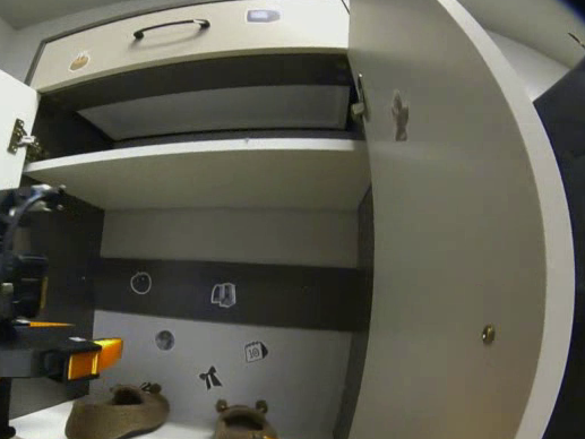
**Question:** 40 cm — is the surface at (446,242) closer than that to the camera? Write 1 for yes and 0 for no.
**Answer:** 1

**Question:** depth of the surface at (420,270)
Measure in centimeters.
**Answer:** 23.7

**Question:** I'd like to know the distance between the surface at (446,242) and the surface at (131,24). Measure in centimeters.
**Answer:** 57.3

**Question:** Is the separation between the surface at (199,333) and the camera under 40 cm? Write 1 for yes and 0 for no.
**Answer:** 0

